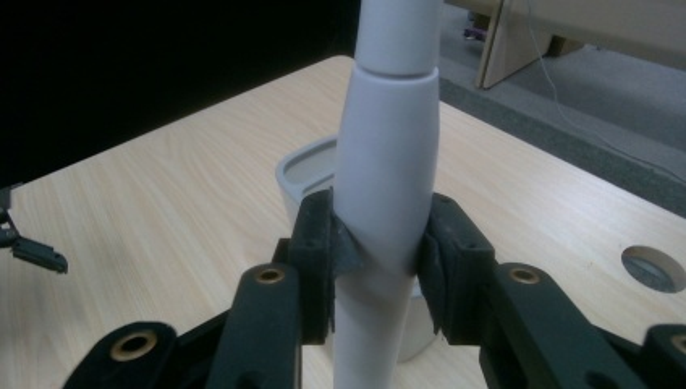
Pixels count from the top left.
Distance between pixel (x=503, y=149) and pixel (x=497, y=292) please
Use cm.

Around 41.4 cm.

Distance between the handle @ (x=387, y=203) and pixel (x=515, y=125) please
Use cm.

Around 155.9 cm.

Distance between pixel (x=228, y=329) and pixel (x=414, y=127) please
Use cm.

Around 5.2 cm.

Distance between pixel (x=500, y=321) and pixel (x=186, y=260) please
Use cm.

Around 33.9 cm.

From the camera, how far is the handle @ (x=387, y=203) (cm)?

Around 8.2 cm.

What's the depth of pixel (x=500, y=321) in this frame (cm)?

Around 6.4 cm.

How far back from the lens is pixel (x=228, y=329) (cm)?

Around 5.5 cm.

Give me the range from the camera to pixel (x=515, y=125). Use cm.

Around 144.5 cm.

